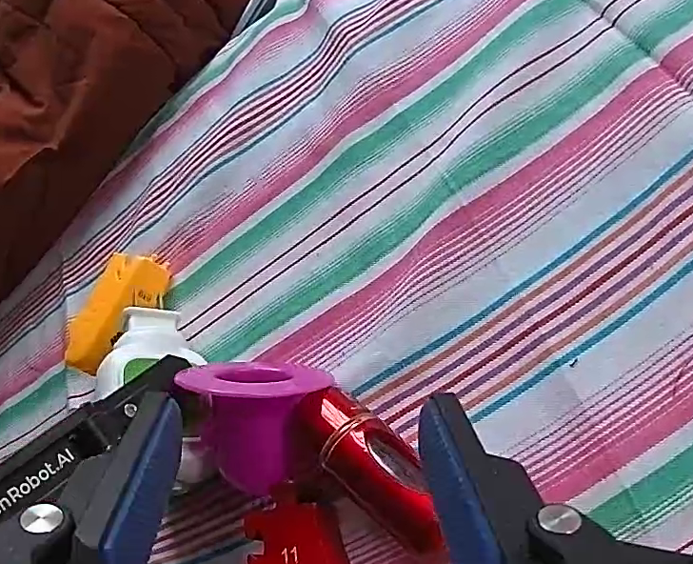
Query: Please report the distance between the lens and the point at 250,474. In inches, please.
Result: The distance from the camera to the point at 250,474 is 8 in.
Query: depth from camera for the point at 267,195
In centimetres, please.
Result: Relative to the camera, the point at 267,195 sits at a depth of 28 cm.
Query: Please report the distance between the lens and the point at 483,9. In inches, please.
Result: The point at 483,9 sits 10 in from the camera.
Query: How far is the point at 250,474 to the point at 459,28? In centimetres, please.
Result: The actual distance between the point at 250,474 and the point at 459,28 is close to 22 cm.
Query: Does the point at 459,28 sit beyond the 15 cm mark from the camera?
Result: Yes
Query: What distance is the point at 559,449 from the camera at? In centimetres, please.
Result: From the lens, the point at 559,449 is about 17 cm away.
